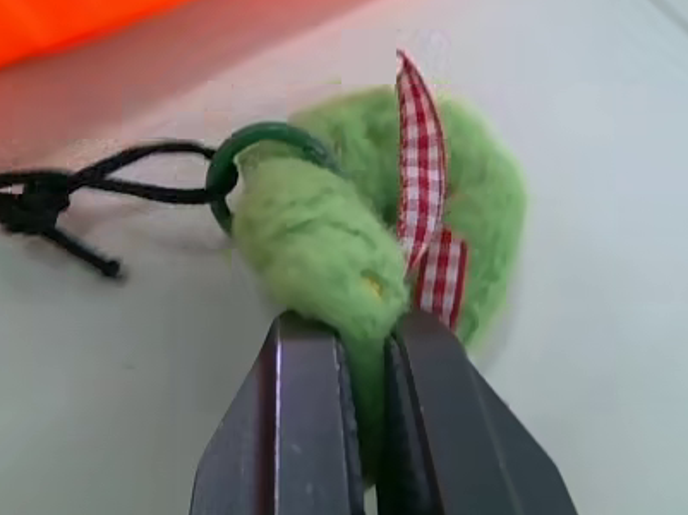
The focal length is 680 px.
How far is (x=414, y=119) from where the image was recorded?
114 millimetres

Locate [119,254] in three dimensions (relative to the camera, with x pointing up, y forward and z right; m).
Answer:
(0.000, 0.116, -0.039)

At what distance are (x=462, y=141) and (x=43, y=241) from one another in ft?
0.241

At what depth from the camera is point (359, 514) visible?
0.197 feet

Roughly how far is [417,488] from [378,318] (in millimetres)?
21

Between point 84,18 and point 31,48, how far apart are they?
0.013 meters

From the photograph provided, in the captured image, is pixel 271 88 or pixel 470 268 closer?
pixel 470 268

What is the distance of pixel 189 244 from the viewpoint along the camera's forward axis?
0.399 ft

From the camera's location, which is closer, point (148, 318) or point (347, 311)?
point (347, 311)

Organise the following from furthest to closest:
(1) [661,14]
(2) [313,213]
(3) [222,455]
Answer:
(1) [661,14], (2) [313,213], (3) [222,455]

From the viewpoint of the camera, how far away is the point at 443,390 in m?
0.070

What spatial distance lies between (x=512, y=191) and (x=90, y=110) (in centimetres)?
8.0

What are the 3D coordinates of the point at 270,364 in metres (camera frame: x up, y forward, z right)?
(-0.011, 0.072, -0.008)

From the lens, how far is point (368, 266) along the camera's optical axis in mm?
82

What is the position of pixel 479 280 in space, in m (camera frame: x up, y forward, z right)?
(-0.004, 0.111, 0.021)

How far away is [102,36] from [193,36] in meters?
0.020

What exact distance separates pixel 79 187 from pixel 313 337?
0.065 meters

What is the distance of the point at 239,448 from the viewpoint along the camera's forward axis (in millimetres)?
64

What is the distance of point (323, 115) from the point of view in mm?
119

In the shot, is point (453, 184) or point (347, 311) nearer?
point (347, 311)

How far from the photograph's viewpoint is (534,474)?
0.216ft

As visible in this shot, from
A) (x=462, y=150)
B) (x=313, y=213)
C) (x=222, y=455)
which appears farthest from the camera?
(x=462, y=150)

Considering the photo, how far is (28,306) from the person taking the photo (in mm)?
107
